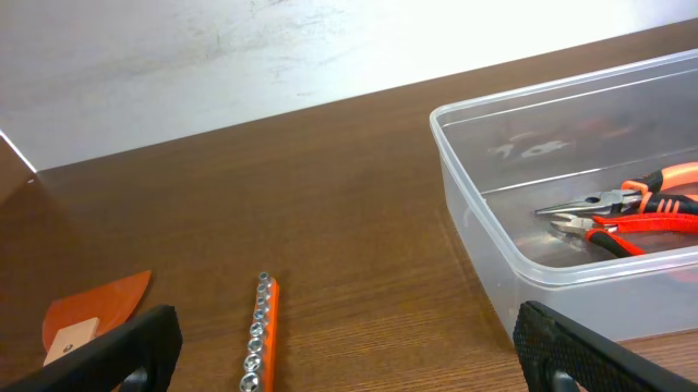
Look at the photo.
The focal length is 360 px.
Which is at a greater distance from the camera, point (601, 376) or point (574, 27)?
point (574, 27)
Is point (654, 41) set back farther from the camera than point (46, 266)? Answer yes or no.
yes
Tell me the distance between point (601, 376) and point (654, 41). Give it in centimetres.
69.3 centimeters
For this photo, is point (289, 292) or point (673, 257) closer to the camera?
point (673, 257)
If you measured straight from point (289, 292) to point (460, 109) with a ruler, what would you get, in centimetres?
21.4 centimeters
